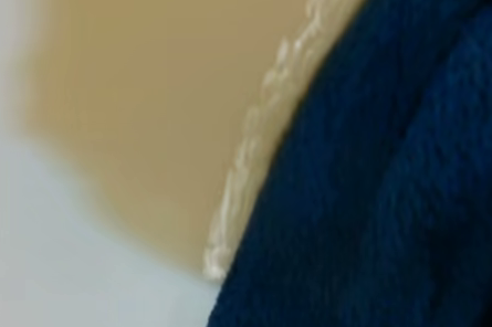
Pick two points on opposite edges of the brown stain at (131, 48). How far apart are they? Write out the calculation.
Physical span: about 3.9 cm
Opposite edges: (44, 10), (249, 100)
Apparent span = sqrt((249 - 44)^2 + (100 - 10)^2) = 224 px
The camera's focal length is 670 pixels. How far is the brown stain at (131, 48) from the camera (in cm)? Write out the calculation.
Distance = focal length * physical span / apparent span = 670 * 3.9 / 224 = 11.7 cm
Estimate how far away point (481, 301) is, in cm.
12.0
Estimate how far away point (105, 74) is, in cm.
12.0
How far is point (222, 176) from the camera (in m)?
0.125
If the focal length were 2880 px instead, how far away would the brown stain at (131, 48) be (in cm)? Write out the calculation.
Distance = focal length * physical span / apparent span = 2880 * 3.9 / 224 = 50.1 cm
